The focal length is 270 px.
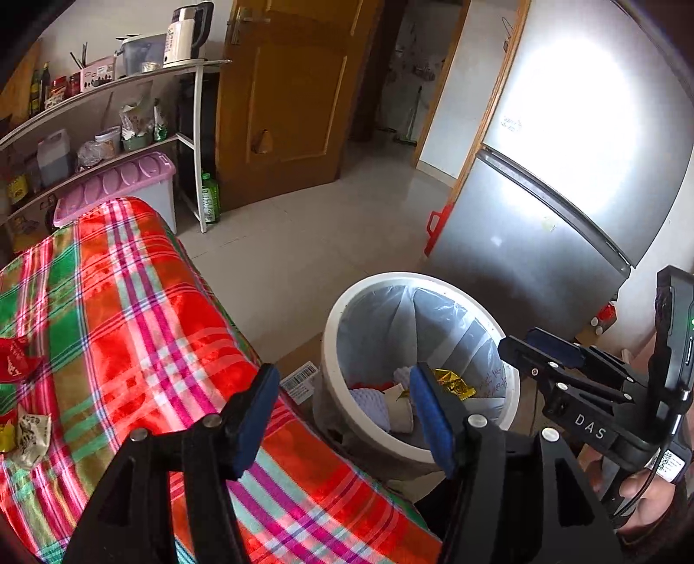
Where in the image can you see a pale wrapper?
[30,436]

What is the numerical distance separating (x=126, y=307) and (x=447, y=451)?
24.3 centimetres

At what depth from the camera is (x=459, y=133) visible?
1812 millimetres

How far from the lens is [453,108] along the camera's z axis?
170.6 cm

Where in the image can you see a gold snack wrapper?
(453,383)

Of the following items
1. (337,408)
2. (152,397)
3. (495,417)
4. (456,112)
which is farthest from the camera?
(456,112)

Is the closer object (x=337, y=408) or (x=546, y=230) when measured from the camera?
(x=337, y=408)

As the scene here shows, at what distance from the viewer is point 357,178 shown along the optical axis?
1.724 metres

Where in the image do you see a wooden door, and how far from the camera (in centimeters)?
(282, 95), 91.1 centimeters

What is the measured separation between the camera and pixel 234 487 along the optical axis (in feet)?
0.382

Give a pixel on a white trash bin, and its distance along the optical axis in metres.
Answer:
(333, 317), 0.273 metres

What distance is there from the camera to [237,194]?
1.126m

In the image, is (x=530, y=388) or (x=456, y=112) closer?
(x=530, y=388)

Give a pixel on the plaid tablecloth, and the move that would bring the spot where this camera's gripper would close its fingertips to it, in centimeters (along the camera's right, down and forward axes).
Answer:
(130,303), offset (-18.2, -3.0, 4.5)

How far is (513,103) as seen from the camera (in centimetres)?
37.6

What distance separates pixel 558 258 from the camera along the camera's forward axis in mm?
459

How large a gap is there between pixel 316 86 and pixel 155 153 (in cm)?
80.8

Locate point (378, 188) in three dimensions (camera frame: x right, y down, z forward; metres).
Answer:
(0.234, -0.745, 1.684)

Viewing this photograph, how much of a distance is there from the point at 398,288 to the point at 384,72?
2.872 meters

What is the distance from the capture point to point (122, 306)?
0.172 m

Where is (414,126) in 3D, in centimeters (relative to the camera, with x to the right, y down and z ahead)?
(95.4, -230.2, 295.6)

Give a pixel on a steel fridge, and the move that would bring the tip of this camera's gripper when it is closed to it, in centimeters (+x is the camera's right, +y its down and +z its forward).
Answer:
(542, 217), offset (44.4, -21.6, 32.4)

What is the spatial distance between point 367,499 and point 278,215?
49.06 inches
